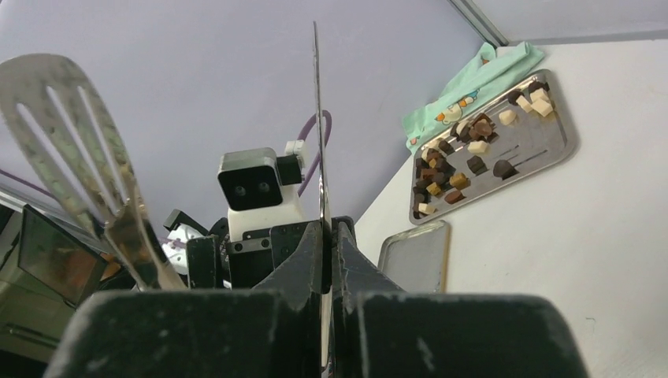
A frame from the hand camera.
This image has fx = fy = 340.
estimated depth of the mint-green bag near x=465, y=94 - 0.80 meters
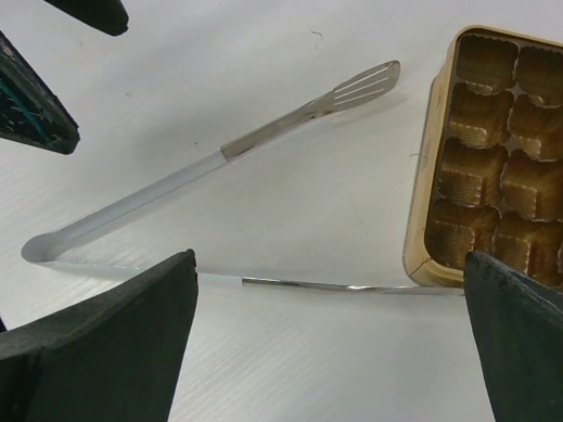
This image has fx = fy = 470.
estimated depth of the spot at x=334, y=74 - 0.38 meters
